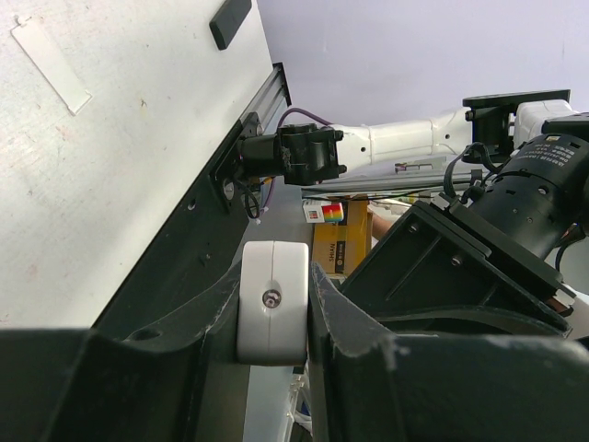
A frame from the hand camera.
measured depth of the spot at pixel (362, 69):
0.734 meters.
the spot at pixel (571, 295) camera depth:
0.187 meters.
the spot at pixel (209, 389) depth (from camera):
0.072 meters.
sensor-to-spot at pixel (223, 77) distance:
0.512 meters.
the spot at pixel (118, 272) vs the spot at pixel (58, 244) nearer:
The spot at pixel (58, 244).
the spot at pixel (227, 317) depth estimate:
0.089 meters.
